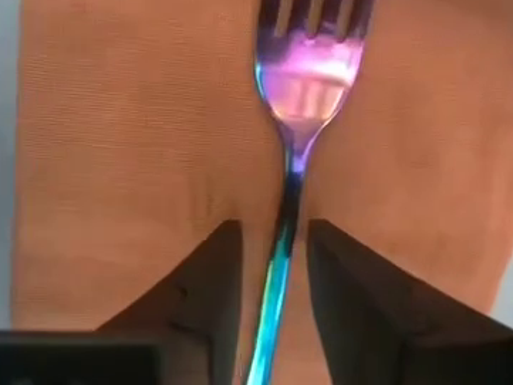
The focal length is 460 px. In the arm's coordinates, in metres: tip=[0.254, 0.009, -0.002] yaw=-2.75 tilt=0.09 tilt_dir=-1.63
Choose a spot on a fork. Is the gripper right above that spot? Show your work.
Fork: pixel (303, 84)
Spot straight below the gripper: (275, 236)
Error right in the picture ≈ 0.006 m
Error up in the picture ≈ 0.035 m
Picture right, in the arm's axes = (cos(yaw), sin(yaw)) = (cos(-2.75), sin(-2.75)) = (-0.924, -0.382)
Picture up, in the arm's axes = (-sin(yaw), cos(yaw)) = (0.382, -0.924)
Move = error right * picture right + error up * picture up = 0.006 * (-0.924, -0.382) + 0.035 * (0.382, -0.924) = (0.008, -0.035) m
Target = tip + move = (0.254, 0.009) + (0.008, -0.035) = (0.262, -0.026) m
Length of the move = sqrt(0.008^2 + (-0.035)^2) = 0.036 m
Lined up (within 0.02 m)? 0.036 >= 0.02, so no
